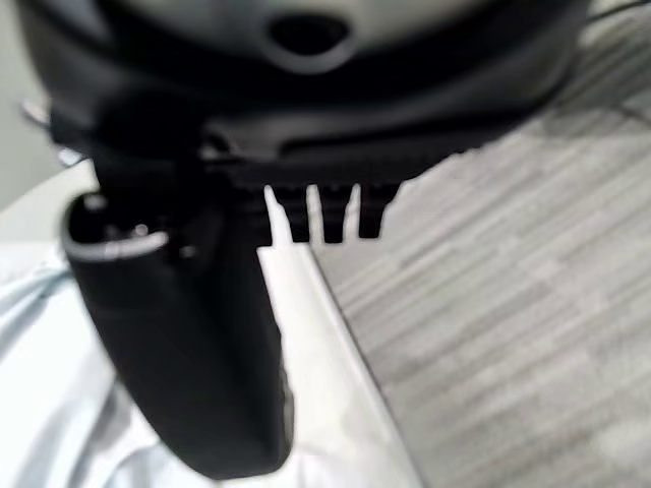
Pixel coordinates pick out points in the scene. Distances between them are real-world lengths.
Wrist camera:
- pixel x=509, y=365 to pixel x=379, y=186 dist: 64.1 cm
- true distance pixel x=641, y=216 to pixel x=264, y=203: 80.5 cm
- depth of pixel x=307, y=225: 14.0 cm
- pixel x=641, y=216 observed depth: 59.1 cm
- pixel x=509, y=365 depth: 60.0 cm
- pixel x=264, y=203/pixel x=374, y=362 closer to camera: pixel x=264, y=203
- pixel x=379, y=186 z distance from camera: 11.3 cm
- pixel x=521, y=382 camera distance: 57.3 cm
